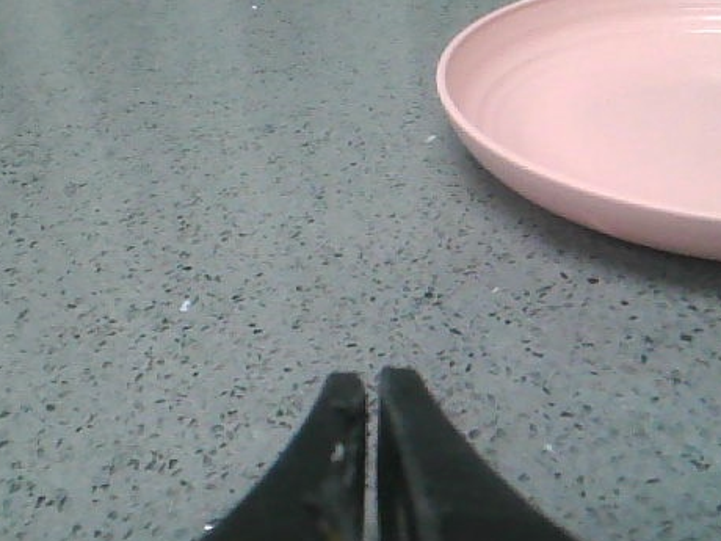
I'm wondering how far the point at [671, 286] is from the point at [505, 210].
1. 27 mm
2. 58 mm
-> 2.
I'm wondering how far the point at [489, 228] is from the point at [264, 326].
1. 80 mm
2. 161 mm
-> 1.
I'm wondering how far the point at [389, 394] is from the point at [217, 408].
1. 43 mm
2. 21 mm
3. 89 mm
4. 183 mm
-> 3.
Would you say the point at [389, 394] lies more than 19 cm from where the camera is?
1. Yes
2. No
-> 2.
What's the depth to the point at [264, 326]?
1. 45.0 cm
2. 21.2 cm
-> 2.
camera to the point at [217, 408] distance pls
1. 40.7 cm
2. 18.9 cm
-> 2.
